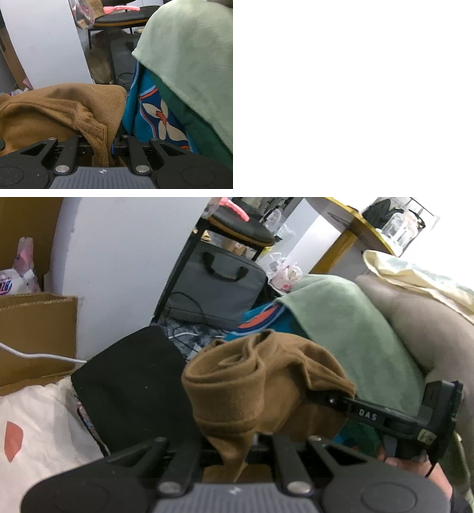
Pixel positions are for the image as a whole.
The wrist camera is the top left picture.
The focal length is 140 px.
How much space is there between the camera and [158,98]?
27.1 cm

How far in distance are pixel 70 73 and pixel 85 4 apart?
294 mm

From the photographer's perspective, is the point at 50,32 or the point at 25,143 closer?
the point at 25,143

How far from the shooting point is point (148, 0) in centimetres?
211.6

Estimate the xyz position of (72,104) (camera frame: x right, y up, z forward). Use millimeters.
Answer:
(-40, -9, 121)

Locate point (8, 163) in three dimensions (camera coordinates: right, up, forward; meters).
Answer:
(-0.051, -0.033, 0.043)

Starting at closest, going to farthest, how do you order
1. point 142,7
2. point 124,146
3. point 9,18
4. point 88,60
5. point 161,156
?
point 161,156 < point 124,146 < point 9,18 < point 142,7 < point 88,60

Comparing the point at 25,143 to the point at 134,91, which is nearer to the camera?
the point at 25,143

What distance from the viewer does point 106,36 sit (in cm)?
58.8

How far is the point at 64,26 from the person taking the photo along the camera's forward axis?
0.396 metres

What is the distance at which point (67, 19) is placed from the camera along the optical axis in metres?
0.387

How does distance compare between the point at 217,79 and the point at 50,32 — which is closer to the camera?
the point at 217,79

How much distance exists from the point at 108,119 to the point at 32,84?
0.484 m

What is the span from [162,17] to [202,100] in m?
0.147

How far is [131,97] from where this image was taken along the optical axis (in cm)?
38.0

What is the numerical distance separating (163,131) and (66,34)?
42.3 cm

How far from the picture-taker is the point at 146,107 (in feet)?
1.064

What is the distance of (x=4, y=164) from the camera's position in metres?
0.041

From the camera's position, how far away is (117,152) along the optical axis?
90mm

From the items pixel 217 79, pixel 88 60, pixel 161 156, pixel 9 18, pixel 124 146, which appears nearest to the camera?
pixel 161 156

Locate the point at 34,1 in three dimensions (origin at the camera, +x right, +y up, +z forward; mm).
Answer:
(-259, 314, 306)

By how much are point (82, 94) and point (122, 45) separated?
59.8 cm

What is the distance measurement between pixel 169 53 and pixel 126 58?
506 millimetres
